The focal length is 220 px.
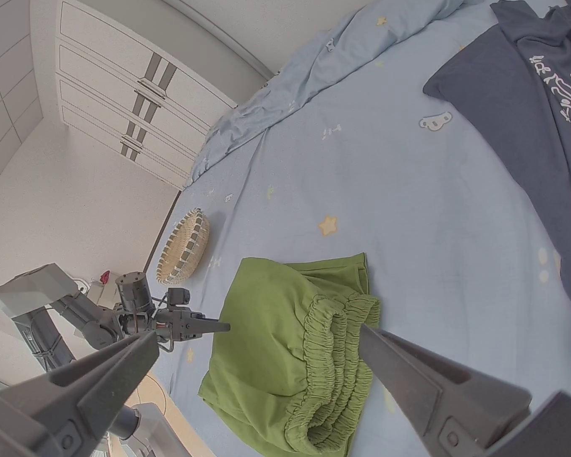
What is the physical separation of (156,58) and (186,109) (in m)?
0.429

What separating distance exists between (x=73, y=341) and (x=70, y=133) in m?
3.230

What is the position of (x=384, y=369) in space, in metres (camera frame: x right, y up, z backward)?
(0.040, -0.054, -0.073)

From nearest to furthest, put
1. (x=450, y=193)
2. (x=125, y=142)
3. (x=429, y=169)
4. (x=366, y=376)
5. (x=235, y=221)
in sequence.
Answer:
(x=366, y=376) → (x=450, y=193) → (x=429, y=169) → (x=235, y=221) → (x=125, y=142)

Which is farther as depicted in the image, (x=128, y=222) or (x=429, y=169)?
(x=128, y=222)

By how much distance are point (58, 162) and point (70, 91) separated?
1890mm

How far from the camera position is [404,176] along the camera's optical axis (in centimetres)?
29.1

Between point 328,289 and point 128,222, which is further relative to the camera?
point 128,222

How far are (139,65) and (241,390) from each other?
175.1 centimetres

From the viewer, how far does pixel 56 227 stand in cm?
211.6

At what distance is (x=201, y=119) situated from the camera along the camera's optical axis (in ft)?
4.700

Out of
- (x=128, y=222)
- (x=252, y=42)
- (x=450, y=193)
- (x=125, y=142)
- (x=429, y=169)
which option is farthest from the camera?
(x=128, y=222)

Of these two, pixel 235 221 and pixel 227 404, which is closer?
pixel 227 404

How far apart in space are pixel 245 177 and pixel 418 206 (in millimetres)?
525

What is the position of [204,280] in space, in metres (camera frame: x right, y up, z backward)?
(-0.215, -0.142, -0.551)

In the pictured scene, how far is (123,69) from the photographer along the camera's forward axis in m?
1.031

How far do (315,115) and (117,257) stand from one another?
135.08 inches

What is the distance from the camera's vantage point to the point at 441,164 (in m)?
0.256

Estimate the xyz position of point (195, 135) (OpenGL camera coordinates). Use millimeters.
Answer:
(-719, 765, -1598)

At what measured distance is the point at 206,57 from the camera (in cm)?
116.6

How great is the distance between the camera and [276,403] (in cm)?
20.4

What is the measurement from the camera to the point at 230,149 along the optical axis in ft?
3.051

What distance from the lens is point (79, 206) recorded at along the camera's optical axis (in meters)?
2.352
